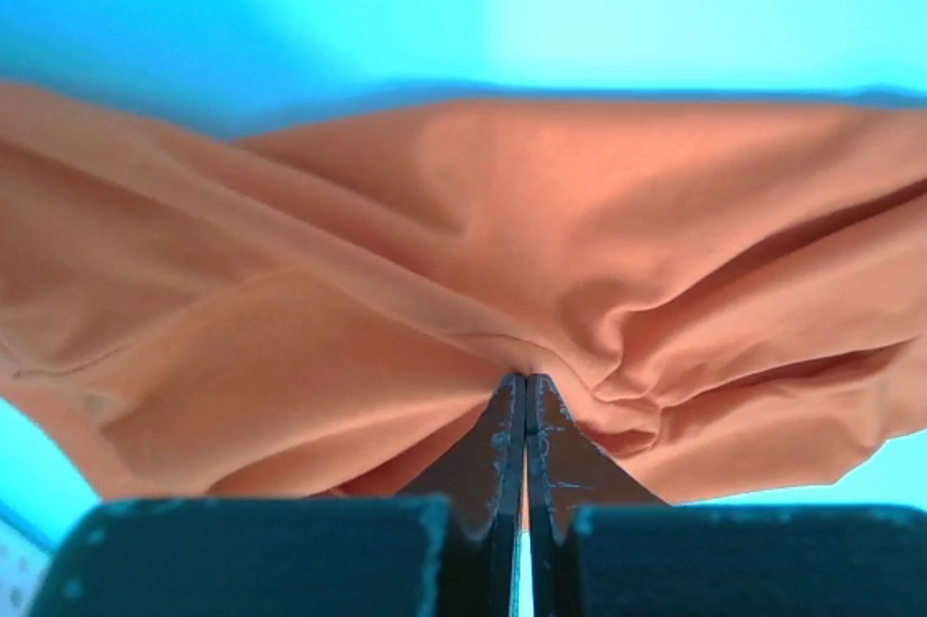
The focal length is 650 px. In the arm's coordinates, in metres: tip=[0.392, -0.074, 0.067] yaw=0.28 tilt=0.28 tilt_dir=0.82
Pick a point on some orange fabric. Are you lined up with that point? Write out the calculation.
Orange fabric: at (754, 292)
Spot straight below the gripper: (486, 267)
Offset right in the image ≈ 0.082 m
Offset up in the image ≈ -0.016 m
Image right, in the arm's axes = (cos(yaw), sin(yaw)) = (cos(0.28), sin(0.28)) = (0.961, 0.276)
Image up, in the arm's axes = (-sin(yaw), cos(yaw)) = (-0.276, 0.961)
Move = offset right × image right + offset up × image up = 0.082 × (0.961, 0.276) + (-0.016) × (-0.276, 0.961) = (0.083, 0.007) m
Target = tip + move = (0.392, -0.074) + (0.083, 0.007) = (0.475, -0.067) m
Distance to move = √(0.083² + 0.007²) = 0.083 m
Lined up (within 0.02 m)? 0.083 ≥ 0.02, so no
